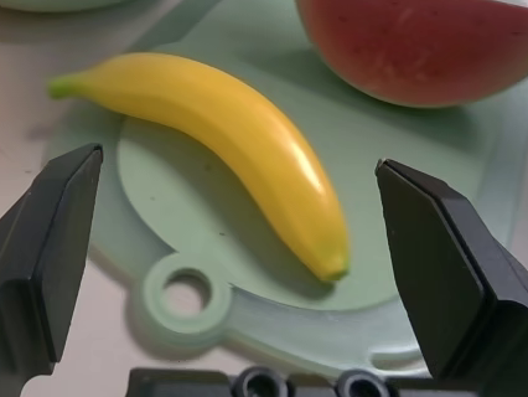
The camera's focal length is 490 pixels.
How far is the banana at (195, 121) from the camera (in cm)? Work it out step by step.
Real size: about 13.3 cm
Edges: (107, 60), (345, 224)
Apparent size = sqrt((345 - 107)^2 + (224 - 60)^2) = 289 px
Depth = focal length * real size / apparent size = 490 * 13.3 / 289 = 22.6 cm
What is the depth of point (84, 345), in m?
0.179
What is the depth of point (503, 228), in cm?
21.4
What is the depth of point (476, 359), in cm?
8.4
